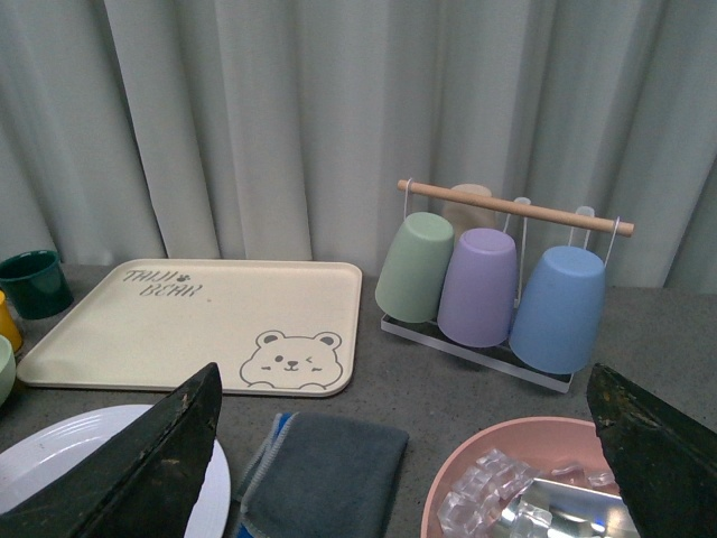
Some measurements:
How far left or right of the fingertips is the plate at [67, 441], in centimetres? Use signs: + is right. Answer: -27
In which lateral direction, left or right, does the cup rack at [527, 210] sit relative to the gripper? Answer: right
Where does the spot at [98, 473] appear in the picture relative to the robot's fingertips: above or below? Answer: below
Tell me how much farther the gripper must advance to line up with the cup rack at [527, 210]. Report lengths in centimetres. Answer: 37
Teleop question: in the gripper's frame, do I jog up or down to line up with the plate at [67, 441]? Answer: down
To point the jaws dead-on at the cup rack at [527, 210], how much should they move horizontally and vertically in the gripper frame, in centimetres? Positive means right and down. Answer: [17, 11]
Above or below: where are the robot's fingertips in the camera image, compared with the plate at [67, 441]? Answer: above
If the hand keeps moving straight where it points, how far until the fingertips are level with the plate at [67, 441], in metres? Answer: 0.19
